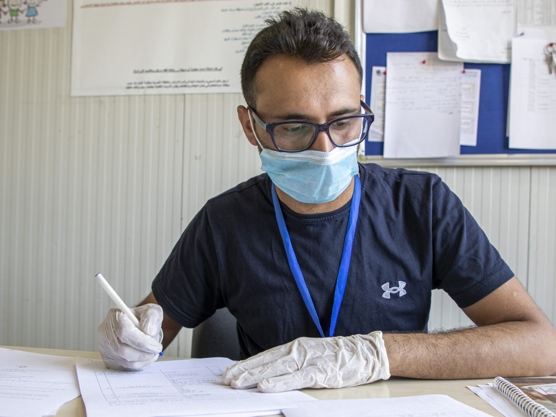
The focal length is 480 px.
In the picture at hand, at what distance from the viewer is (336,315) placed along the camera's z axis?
1.19m

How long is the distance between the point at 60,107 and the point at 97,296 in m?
0.87

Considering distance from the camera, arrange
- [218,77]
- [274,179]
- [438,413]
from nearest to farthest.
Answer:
1. [438,413]
2. [274,179]
3. [218,77]

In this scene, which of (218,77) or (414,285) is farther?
(218,77)

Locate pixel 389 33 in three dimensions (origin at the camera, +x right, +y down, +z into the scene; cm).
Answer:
(44, -68, 193)

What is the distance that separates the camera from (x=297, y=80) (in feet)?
3.87

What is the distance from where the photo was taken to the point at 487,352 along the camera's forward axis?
931 millimetres

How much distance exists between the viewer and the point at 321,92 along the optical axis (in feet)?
3.83

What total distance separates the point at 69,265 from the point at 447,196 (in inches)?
65.8

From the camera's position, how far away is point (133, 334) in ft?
3.08

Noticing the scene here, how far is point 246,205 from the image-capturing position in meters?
1.39

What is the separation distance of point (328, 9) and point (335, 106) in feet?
3.30

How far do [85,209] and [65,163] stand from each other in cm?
23

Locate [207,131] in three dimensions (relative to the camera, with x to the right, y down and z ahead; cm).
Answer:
(-30, -32, 208)

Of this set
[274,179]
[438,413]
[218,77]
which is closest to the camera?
[438,413]

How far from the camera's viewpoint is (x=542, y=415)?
630mm

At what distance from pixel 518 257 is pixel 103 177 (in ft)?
5.78

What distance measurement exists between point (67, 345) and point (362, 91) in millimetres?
1669

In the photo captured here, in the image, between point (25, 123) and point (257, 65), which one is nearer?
point (257, 65)

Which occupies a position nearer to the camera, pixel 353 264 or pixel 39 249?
pixel 353 264

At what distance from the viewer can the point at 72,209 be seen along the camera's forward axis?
7.19 feet

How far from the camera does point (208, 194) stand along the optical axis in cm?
207

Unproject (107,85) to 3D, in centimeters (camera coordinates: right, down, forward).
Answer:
(-75, -54, 219)
